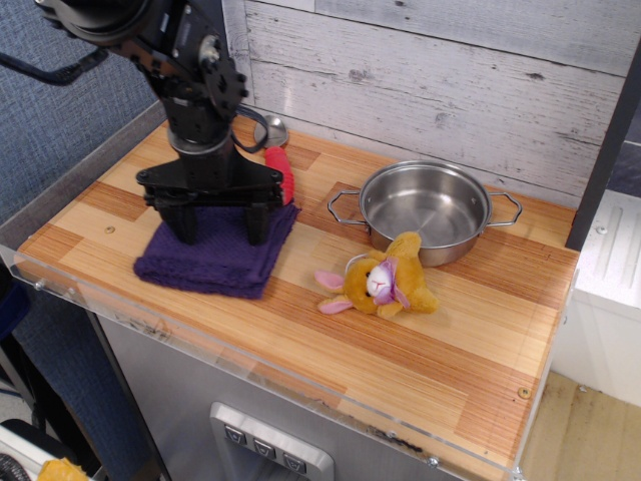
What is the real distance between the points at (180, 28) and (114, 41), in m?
0.03
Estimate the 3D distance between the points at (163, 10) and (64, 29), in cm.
4.8
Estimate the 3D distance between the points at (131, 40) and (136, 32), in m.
0.004
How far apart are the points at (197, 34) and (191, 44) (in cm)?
0.7
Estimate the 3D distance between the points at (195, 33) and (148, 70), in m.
0.04
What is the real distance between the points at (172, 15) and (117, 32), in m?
0.04
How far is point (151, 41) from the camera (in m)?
0.29
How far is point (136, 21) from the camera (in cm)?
27.5
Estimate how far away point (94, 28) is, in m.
0.26
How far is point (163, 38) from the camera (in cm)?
29.7
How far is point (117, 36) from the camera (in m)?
0.28
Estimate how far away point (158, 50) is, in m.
0.29
